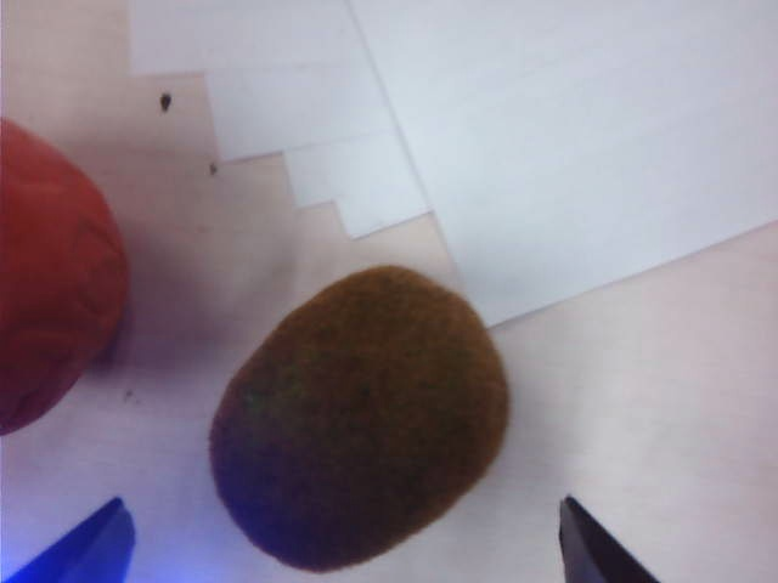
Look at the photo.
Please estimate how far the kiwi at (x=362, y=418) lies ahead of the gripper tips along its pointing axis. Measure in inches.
Something like 0.6 in.
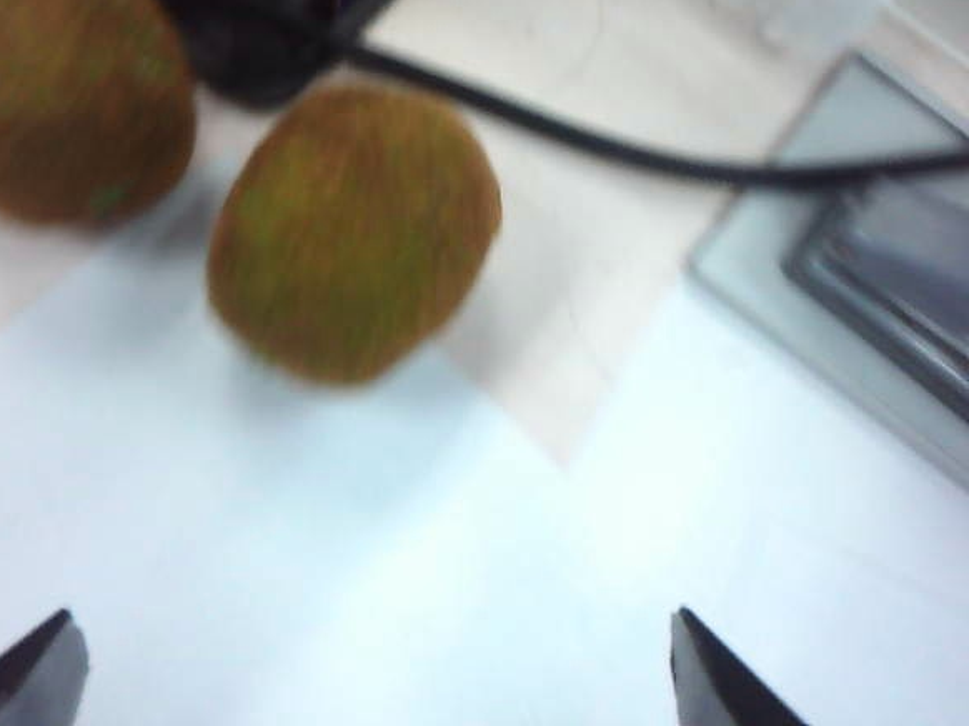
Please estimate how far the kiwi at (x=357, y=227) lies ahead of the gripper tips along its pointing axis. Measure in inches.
Something like 2.8 in.
